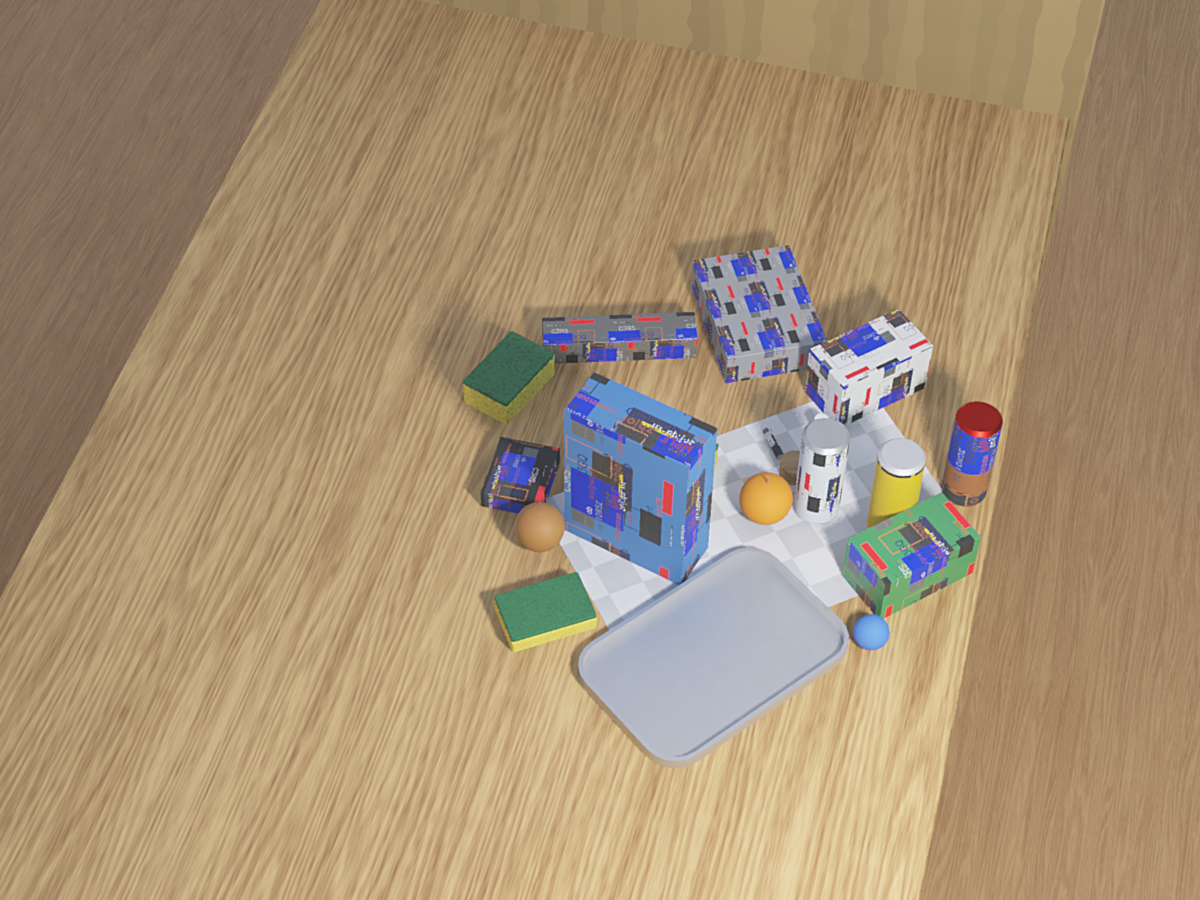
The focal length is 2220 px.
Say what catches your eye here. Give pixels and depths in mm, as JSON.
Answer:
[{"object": "tray", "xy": [712, 657], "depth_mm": 2438}]

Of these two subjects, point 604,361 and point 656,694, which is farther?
point 604,361

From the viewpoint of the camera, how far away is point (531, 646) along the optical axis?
244.6cm

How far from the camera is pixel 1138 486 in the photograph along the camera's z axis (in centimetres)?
337.2

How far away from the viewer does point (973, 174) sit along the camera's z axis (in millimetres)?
2931

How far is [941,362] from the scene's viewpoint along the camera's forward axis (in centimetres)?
272.0

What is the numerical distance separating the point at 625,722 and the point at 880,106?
41.52 inches

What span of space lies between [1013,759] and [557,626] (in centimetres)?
91.1

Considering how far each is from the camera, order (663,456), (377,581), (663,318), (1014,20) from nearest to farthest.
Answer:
(663,456) → (377,581) → (663,318) → (1014,20)

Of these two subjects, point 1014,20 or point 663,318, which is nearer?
point 663,318

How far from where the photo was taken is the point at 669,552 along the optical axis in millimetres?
2466

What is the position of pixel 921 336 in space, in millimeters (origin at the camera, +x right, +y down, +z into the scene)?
(382, -135, 2640)

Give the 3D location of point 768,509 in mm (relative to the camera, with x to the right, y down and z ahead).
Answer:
(191, 67, 2519)

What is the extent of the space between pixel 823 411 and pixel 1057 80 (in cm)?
63.6

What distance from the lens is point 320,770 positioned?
92.42 inches

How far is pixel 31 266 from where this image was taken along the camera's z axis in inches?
143.52

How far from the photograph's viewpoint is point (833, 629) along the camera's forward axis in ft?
8.080

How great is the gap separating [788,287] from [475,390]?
1.354 feet
